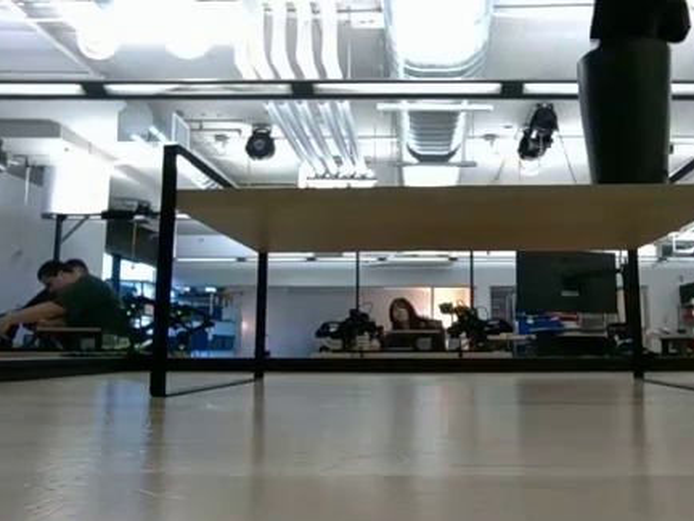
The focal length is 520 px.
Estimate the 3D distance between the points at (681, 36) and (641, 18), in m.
0.077
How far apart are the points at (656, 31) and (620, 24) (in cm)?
9.3
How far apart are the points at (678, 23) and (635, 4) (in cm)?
6.4
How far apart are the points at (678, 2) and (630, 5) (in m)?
0.060
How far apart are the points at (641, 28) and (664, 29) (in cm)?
2.4
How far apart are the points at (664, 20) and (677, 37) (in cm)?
2.5
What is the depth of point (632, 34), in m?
0.535
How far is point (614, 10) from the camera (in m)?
0.433
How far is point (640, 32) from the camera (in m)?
0.531
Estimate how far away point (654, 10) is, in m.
0.458
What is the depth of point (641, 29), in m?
0.531
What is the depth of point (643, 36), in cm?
52.7
